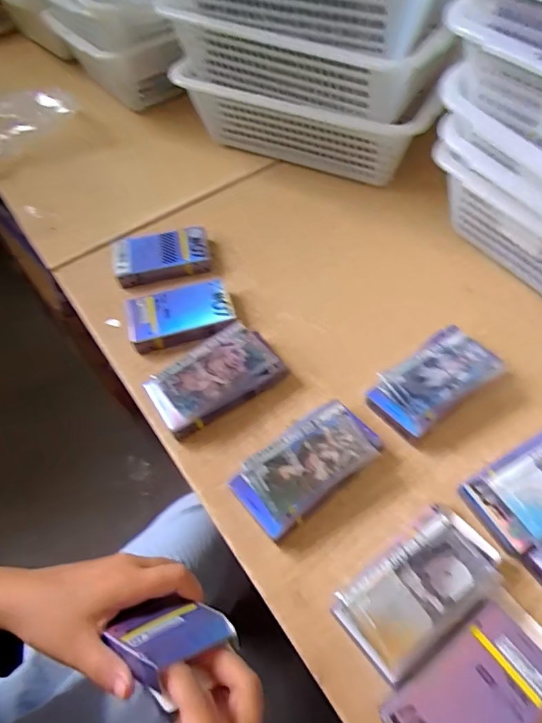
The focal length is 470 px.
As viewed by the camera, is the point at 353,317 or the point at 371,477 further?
the point at 353,317

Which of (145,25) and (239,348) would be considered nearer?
(239,348)

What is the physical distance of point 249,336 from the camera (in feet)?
1.510

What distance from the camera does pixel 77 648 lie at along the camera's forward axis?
294mm

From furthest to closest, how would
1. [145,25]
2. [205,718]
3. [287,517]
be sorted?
[145,25], [287,517], [205,718]

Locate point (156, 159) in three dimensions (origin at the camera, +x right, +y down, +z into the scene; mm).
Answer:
(-196, -345, 796)

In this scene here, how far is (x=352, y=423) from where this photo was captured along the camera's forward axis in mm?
399

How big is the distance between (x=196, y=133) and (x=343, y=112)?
272 millimetres

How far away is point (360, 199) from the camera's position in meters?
0.624

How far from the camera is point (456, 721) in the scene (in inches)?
11.49

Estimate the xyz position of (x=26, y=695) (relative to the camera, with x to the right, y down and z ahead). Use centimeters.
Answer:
(-22.9, 31.2, 43.5)

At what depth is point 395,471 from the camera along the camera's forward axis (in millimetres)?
404

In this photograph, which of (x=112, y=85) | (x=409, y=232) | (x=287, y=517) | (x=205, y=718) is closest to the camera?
(x=205, y=718)

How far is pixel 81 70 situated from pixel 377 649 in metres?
1.040

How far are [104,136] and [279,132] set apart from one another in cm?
32.3

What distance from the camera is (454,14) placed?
1.240 ft

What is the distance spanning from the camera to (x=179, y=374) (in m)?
0.435

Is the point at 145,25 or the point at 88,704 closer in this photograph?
the point at 88,704

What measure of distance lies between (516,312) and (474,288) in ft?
0.162

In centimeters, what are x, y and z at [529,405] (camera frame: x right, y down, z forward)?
(24.2, 4.2, 43.6)

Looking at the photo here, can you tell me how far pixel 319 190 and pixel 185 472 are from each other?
42.2 cm

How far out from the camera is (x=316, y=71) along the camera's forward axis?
53.0 cm

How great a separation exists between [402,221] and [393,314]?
152 millimetres
